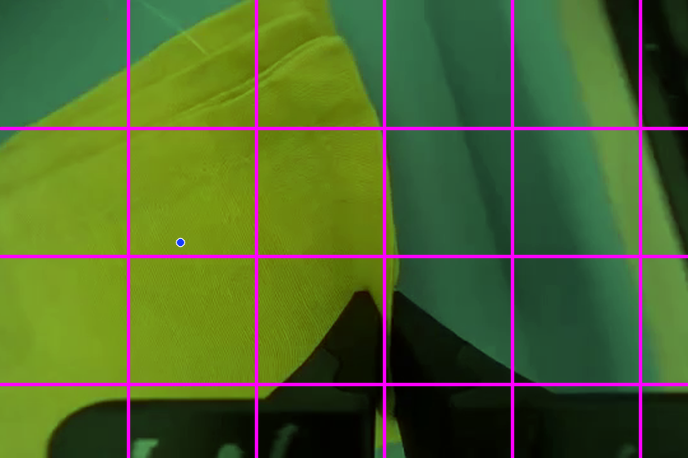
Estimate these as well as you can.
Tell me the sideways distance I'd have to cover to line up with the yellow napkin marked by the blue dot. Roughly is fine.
5 cm left
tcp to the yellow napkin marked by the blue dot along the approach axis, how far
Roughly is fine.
1 cm
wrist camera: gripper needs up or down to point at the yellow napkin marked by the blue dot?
Up
